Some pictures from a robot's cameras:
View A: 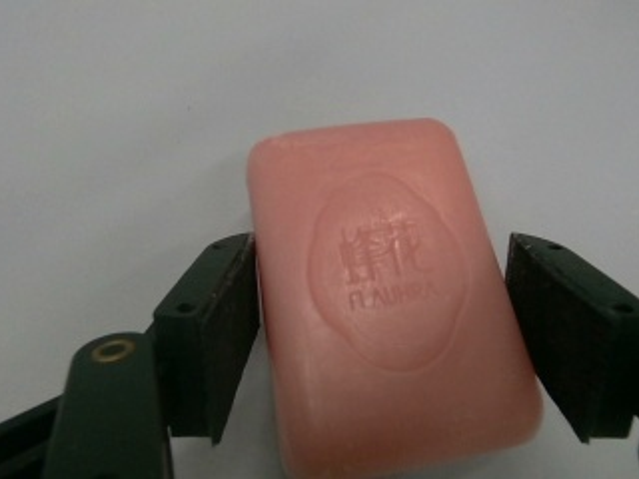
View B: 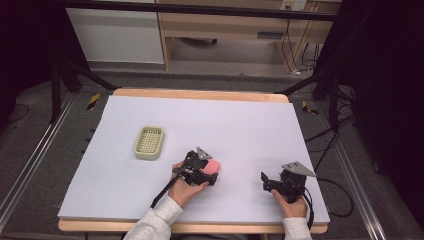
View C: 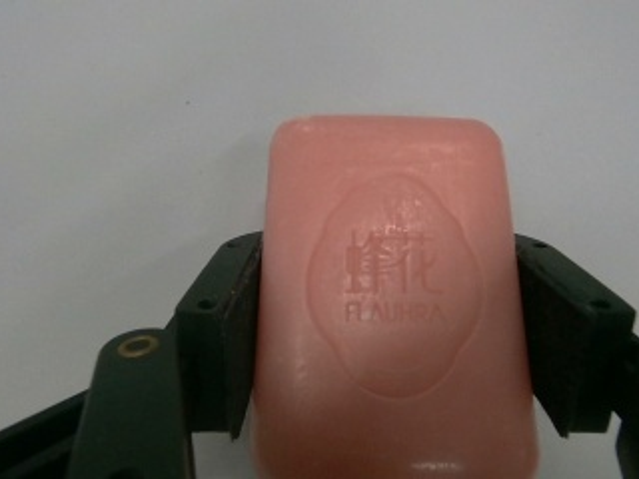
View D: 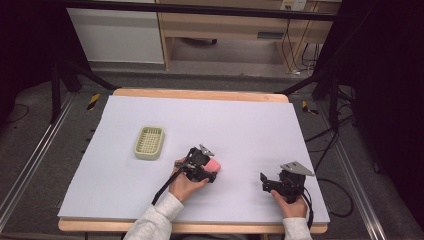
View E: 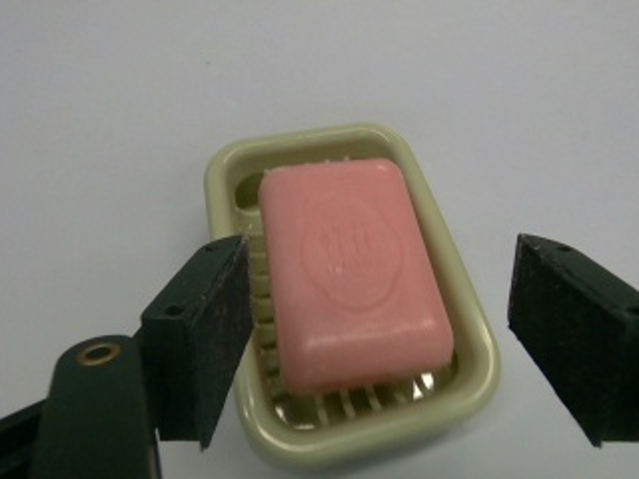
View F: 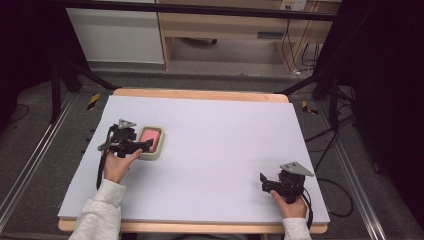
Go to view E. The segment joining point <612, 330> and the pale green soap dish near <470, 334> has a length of 75 mm.
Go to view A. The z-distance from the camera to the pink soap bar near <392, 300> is 78 mm.
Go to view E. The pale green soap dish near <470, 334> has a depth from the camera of 141 mm.
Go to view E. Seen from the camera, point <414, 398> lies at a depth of 134 mm.
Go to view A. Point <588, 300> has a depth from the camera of 68 mm.
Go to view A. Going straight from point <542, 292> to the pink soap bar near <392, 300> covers 29 mm.
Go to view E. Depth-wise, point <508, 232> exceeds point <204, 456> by 48 mm.
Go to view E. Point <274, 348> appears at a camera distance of 143 mm.
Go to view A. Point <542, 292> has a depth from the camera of 80 mm.
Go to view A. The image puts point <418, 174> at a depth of 101 mm.
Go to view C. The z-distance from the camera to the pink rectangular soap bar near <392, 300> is 78 mm.
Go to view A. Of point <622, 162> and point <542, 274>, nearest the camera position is point <542, 274>.
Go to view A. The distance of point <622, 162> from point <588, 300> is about 92 mm.
